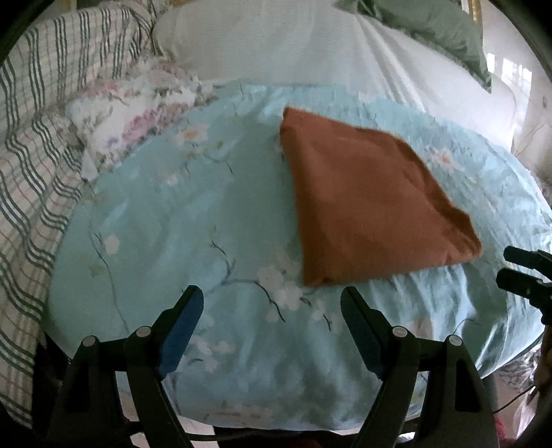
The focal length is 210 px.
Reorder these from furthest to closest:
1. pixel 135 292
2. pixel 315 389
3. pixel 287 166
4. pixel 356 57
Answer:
1. pixel 356 57
2. pixel 287 166
3. pixel 135 292
4. pixel 315 389

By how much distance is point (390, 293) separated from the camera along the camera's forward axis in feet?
0.60

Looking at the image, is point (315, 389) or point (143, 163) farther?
point (143, 163)

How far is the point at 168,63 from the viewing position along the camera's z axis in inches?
18.47

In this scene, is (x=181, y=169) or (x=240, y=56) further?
(x=240, y=56)

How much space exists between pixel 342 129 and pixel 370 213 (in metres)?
0.22

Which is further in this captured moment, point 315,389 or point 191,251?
point 191,251

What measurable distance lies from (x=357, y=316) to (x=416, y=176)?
26.9 centimetres

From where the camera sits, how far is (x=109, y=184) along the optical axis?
309 millimetres

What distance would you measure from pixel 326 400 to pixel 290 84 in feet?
2.28

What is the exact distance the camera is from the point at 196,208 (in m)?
0.26

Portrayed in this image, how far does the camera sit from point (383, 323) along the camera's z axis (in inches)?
3.04

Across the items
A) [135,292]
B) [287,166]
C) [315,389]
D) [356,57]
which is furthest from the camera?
[356,57]

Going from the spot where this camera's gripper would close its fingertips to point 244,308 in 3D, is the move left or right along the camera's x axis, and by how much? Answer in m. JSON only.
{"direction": "left", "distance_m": 0.025}

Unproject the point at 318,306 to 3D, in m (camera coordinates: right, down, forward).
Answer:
(0.041, 0.066, 0.179)

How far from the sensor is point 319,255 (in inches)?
7.22

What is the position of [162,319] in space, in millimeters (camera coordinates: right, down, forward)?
(-47, 37, 77)

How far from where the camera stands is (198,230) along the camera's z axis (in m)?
0.24

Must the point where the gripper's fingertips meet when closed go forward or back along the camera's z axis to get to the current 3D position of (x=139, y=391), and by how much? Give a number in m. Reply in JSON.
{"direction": "back", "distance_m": 0.090}

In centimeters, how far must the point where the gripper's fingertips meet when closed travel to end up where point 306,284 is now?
6.1

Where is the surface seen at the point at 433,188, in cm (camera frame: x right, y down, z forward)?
(23.7, -6.3, 24.4)

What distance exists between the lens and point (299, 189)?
9.18 inches

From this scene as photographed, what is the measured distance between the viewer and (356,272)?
0.18 metres

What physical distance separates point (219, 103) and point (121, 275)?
480mm

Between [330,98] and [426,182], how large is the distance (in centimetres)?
37.3

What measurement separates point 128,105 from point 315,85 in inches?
20.00

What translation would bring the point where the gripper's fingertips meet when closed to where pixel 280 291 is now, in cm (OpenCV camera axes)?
(0.7, 2.0, 6.0)
